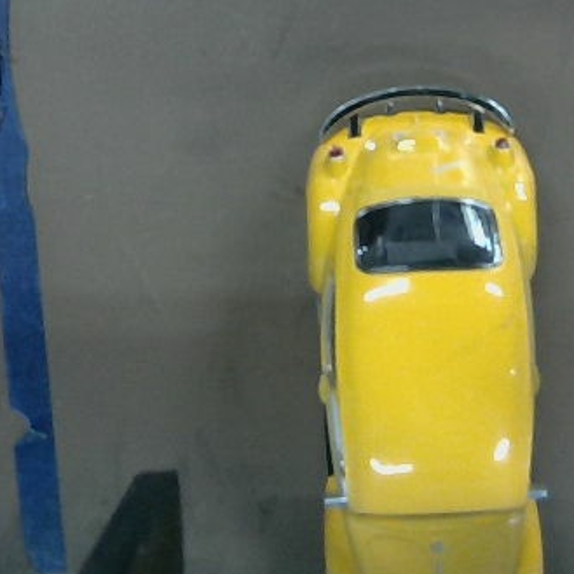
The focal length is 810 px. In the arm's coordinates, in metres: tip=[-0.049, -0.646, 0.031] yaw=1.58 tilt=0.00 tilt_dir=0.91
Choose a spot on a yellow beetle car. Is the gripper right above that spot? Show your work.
Yellow beetle car: pixel (423, 211)
Going straight down, the gripper lands at: (424, 493)
Gap right in the picture ≈ 0.001 m
Gap up in the picture ≈ 0.057 m
Picture right, in the arm's axes = (cos(yaw), sin(yaw)) = (cos(1.58), sin(1.58)) = (-0.009, 1.000)
Picture up, in the arm's axes = (-sin(yaw), cos(yaw)) = (-1.000, -0.009)
Move = gap right × picture right + gap up × picture up = 0.001 × (-0.009, 1.000) + 0.057 × (-1.000, -0.009) = (-0.057, 0.000) m
New position = tip + move = (-0.049, -0.646) + (-0.057, 0.000) = (-0.106, -0.646) m
Length of the move = √((-0.057)² + 0.000²) = 0.057 m
Lined up (within 0.02 m)? 0.057 ≥ 0.02, so no
